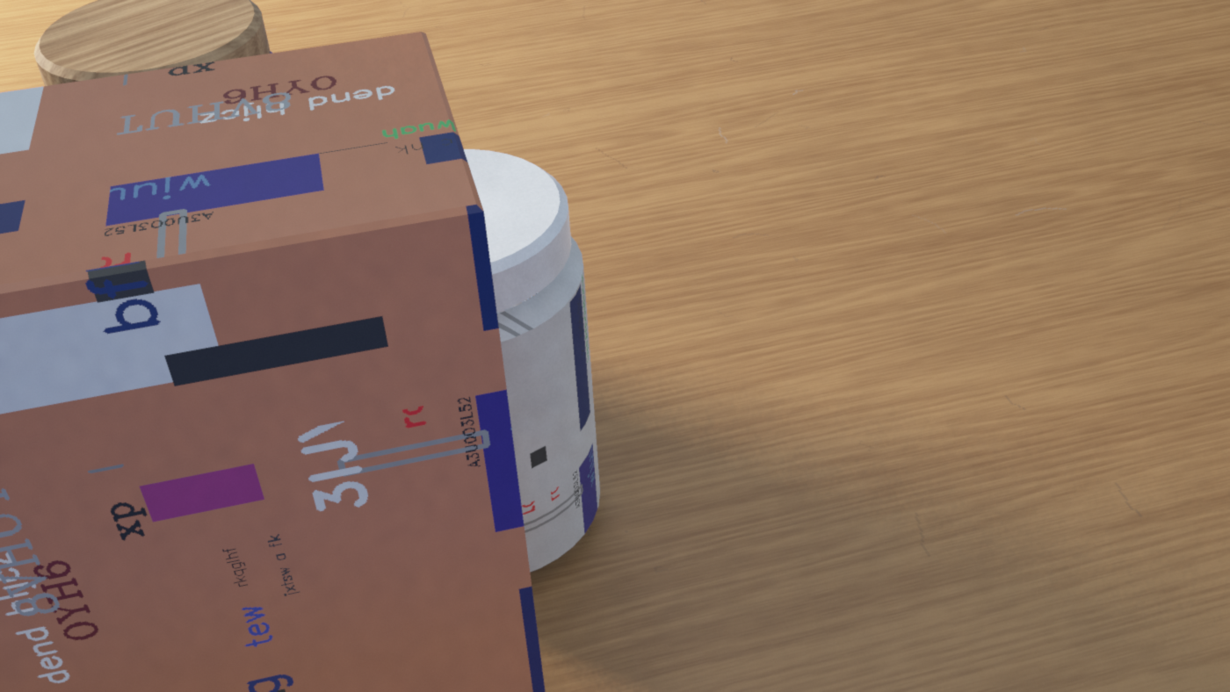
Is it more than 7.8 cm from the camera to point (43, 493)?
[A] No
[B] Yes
[B]
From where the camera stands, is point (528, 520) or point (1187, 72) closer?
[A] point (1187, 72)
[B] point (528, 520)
[B]
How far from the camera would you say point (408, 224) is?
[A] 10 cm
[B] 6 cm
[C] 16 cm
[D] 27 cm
[C]
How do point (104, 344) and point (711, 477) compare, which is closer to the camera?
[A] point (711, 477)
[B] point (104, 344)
[B]
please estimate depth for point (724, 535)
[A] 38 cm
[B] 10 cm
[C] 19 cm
[A]
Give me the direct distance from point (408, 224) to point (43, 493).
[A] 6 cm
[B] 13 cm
[A]
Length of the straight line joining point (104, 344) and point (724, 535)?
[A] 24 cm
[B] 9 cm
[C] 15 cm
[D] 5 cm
[A]
